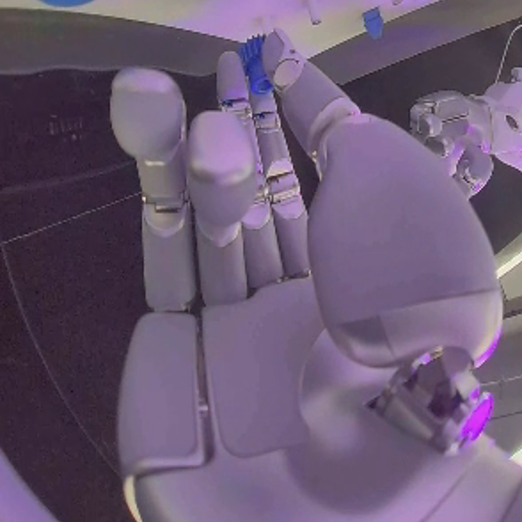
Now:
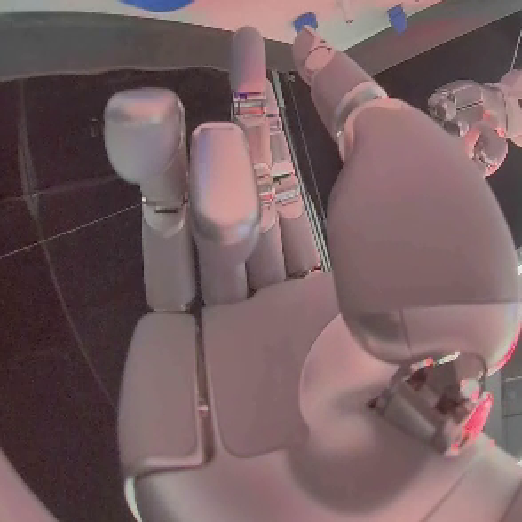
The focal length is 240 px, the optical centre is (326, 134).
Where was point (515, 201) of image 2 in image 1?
[489, 212]
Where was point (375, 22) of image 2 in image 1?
[348, 25]
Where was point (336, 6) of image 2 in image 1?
[300, 4]
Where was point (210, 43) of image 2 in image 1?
[155, 42]
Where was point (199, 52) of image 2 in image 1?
[145, 51]
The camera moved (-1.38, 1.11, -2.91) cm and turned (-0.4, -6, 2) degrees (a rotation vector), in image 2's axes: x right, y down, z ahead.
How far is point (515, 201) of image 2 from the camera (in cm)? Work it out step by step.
Same point in image 1: (489, 212)
Lens distortion: too large to triangulate
Depth ~ 110.1 cm
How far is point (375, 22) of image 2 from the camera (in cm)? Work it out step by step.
Same point in image 1: (348, 25)
Lens distortion: too large to triangulate
Depth ~ 30.5 cm
